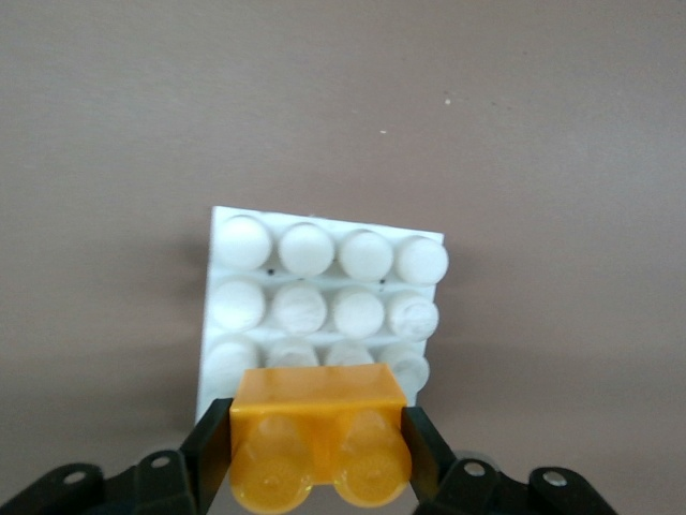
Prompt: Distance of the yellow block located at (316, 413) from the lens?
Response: I'd say 140 mm.

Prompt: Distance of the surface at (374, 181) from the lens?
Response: I'd say 233 mm.

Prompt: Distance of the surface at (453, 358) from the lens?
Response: I'd say 265 mm.

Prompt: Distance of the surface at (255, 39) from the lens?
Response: I'd say 207 mm.

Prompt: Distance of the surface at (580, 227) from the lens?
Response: I'd say 268 mm.

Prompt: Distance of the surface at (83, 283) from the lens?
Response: I'd say 211 mm.

